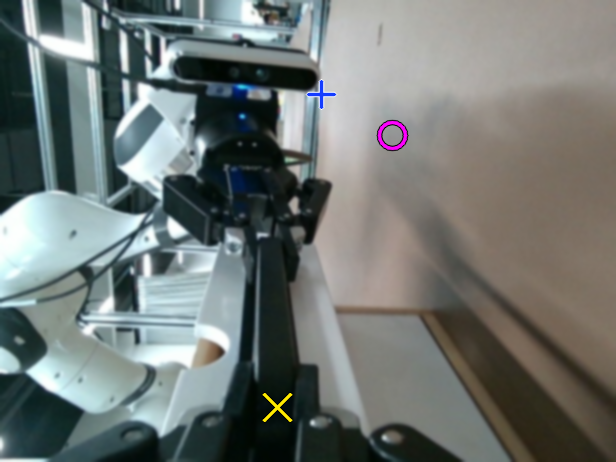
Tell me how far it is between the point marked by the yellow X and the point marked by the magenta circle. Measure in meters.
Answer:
0.475
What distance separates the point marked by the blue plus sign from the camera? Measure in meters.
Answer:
1.290
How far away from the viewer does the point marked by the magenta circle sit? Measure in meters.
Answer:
0.559
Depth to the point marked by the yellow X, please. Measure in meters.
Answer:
0.135
